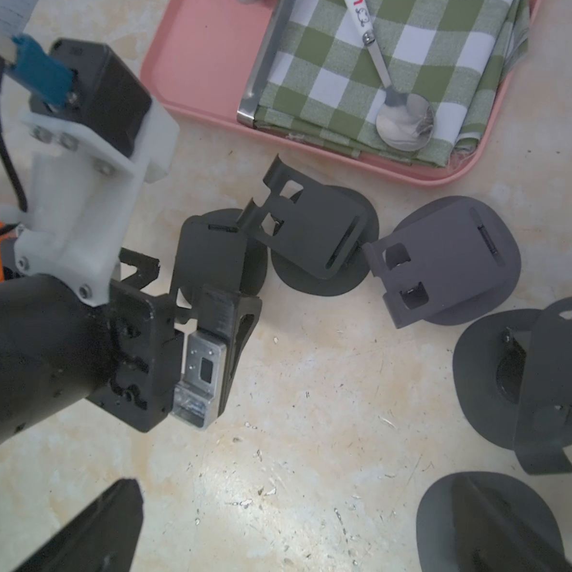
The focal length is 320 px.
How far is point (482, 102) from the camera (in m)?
0.226
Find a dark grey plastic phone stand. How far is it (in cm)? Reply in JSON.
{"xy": [445, 263], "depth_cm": 21.3}
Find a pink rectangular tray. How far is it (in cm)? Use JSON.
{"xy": [198, 62], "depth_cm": 30.4}
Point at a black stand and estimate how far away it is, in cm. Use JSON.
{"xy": [484, 520], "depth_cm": 7.6}
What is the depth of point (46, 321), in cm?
12.5
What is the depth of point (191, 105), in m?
0.300
